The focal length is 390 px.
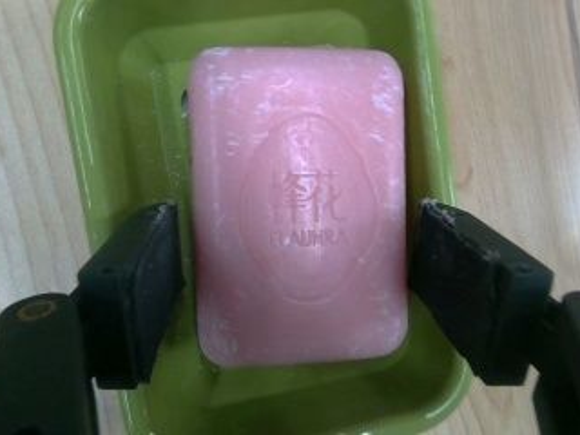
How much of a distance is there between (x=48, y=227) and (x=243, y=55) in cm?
8.7

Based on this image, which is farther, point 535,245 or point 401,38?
point 535,245

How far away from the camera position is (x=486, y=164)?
14.4cm

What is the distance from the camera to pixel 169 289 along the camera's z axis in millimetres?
76

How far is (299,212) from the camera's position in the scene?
7.3 cm

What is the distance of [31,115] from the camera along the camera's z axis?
0.12 metres

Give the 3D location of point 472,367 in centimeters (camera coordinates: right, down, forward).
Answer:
(3.2, 2.6, 7.0)

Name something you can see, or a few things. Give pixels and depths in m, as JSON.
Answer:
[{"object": "green soap dish", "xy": [86, 109], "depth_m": 0.083}]

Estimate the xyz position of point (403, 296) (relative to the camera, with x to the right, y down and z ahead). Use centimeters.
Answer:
(2.3, 1.6, 7.9)

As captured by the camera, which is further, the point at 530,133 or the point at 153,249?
the point at 530,133

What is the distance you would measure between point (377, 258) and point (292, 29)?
64 millimetres

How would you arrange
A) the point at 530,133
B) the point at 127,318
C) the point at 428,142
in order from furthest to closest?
1. the point at 530,133
2. the point at 428,142
3. the point at 127,318

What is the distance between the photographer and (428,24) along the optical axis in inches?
3.51

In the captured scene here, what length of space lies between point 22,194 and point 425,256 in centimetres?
11.6

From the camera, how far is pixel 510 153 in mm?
145

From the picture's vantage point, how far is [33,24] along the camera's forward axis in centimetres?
11.6

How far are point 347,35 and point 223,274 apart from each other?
0.232 feet

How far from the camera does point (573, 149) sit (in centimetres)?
14.9
